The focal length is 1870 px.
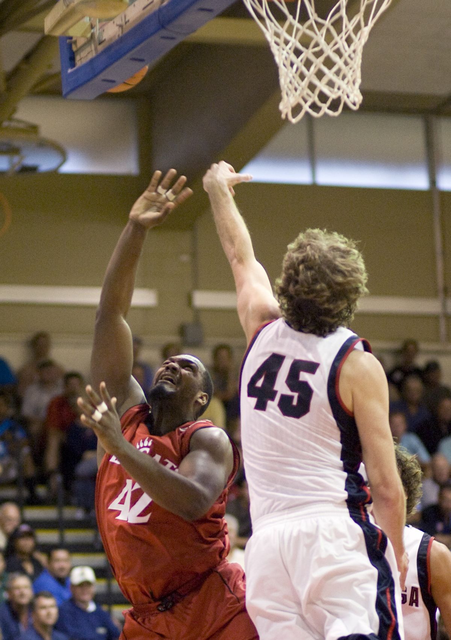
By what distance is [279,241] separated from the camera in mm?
28243

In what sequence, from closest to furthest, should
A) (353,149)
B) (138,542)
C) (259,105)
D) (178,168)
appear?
(138,542) → (259,105) → (178,168) → (353,149)

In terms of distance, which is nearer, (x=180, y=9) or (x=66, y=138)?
(x=180, y=9)

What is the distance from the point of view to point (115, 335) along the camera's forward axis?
7810mm

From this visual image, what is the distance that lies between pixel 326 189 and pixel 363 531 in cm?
2329

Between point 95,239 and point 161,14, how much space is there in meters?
18.9

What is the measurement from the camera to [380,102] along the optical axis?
28.7 metres

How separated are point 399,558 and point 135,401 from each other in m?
2.06

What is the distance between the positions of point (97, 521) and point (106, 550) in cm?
31

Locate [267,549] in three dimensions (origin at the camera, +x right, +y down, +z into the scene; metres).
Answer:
(0.13, 0.74, 6.00)

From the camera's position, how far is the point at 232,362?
87.1 ft

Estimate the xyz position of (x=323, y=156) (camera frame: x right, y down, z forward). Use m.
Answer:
(1.52, -2.55, 29.14)

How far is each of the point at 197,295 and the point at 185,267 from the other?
523 millimetres

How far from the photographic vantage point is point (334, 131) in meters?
29.0

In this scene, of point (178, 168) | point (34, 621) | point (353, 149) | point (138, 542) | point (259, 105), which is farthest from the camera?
point (353, 149)

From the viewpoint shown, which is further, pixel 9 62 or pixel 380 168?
pixel 380 168

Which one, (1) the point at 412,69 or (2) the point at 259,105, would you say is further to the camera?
(1) the point at 412,69

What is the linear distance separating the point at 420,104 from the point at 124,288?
21.8 m

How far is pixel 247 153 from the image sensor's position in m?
22.7

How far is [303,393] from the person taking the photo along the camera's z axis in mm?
6092

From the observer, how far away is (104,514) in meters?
7.41

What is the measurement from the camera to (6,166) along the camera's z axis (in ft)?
61.3

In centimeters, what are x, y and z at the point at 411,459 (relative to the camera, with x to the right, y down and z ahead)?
(79, 59, 790)
